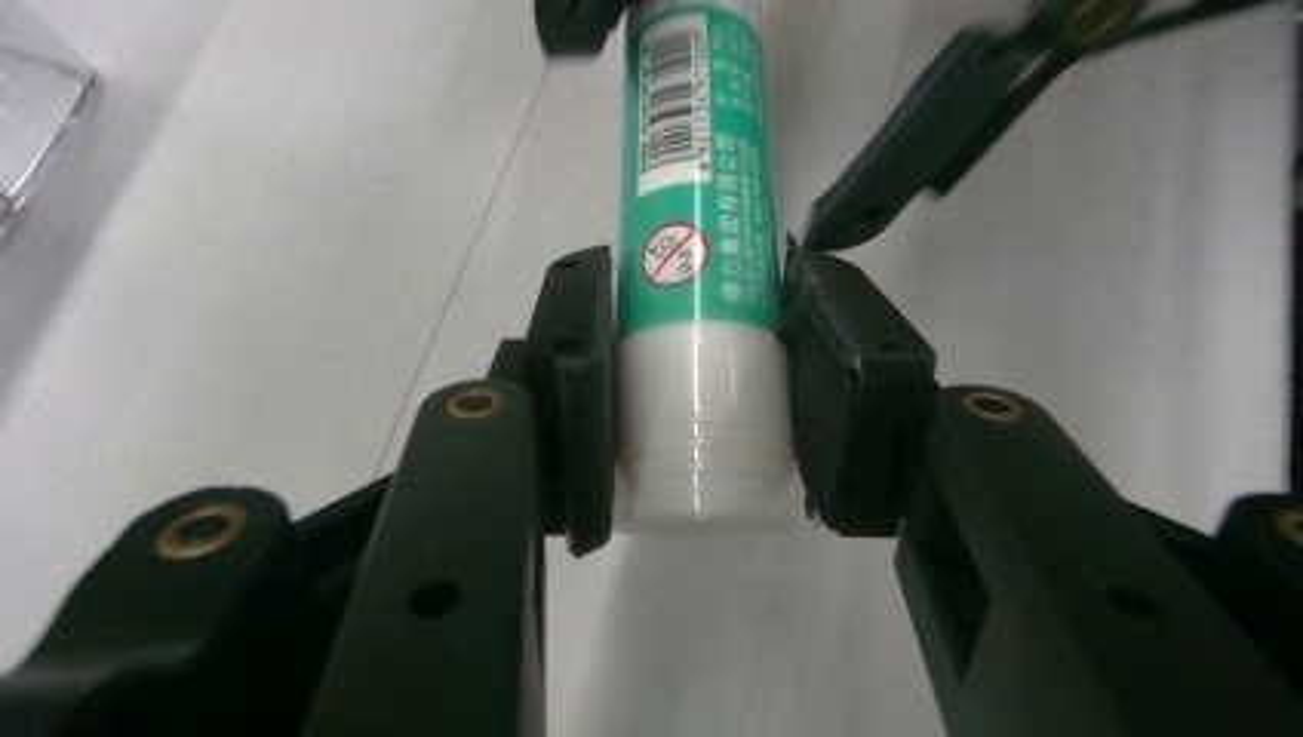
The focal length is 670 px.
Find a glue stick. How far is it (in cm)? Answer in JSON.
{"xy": [702, 428], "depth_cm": 7.5}
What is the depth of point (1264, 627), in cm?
5.3
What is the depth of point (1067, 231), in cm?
17.0
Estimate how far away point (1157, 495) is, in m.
0.150
